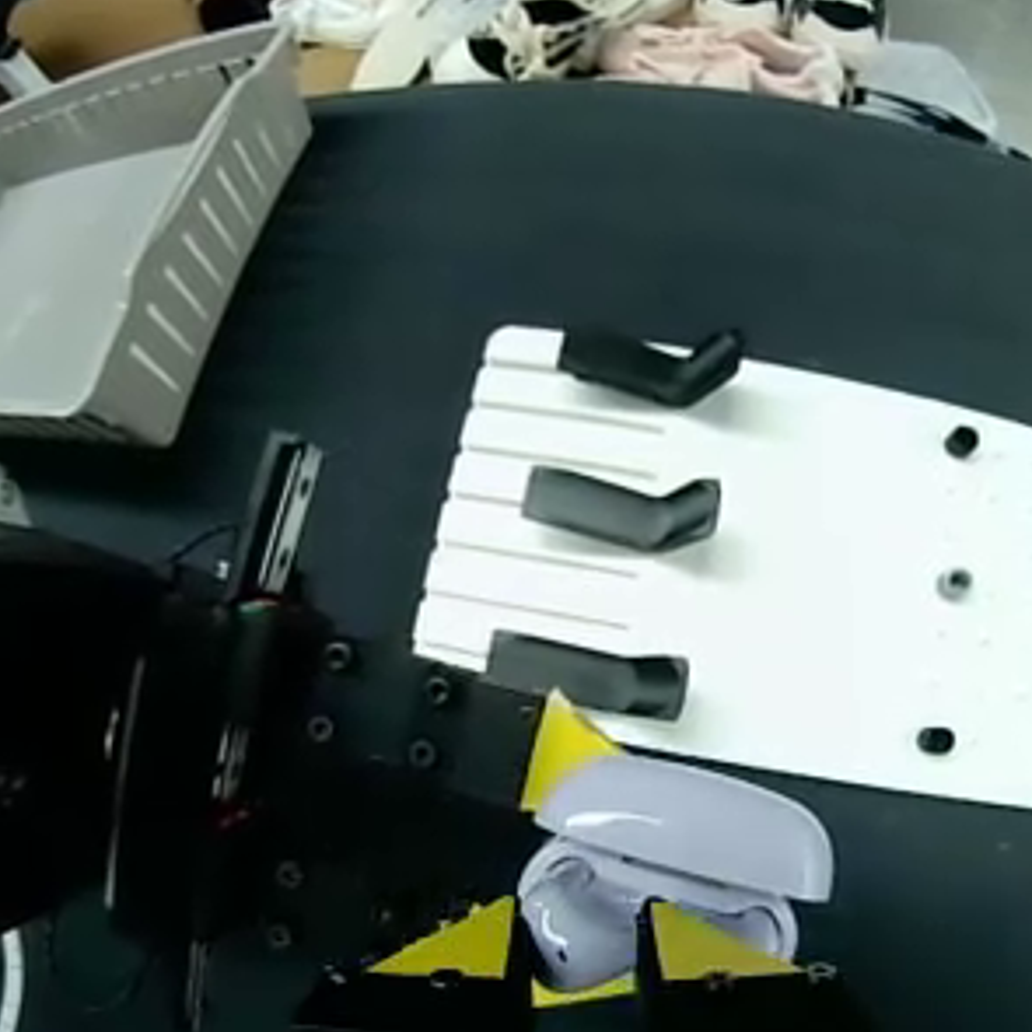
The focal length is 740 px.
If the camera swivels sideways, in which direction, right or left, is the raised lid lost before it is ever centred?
Left.
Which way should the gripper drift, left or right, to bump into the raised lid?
Right.
